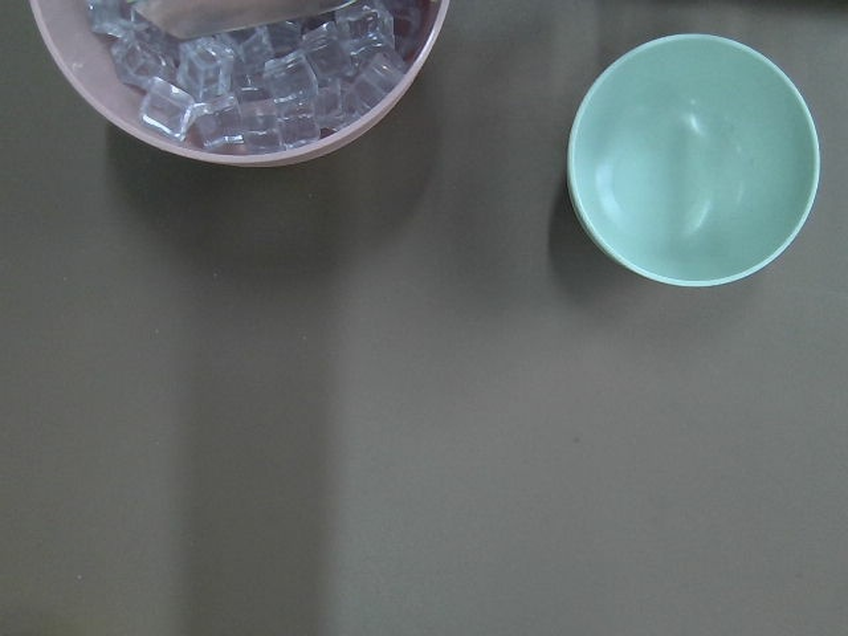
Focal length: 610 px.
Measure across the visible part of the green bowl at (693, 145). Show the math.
True size ≈ 13.3 cm
Edges: (694, 35), (694, 285)
Apparent size = 285 - 35 = 250 px
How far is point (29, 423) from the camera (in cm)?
37.1
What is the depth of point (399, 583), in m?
0.377
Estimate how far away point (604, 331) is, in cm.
38.0
